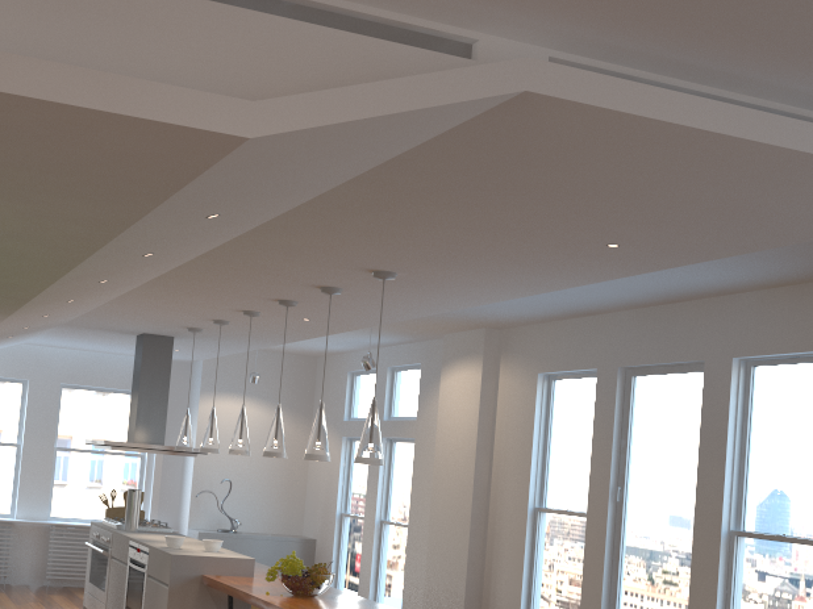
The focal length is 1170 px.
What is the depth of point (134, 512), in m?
9.682
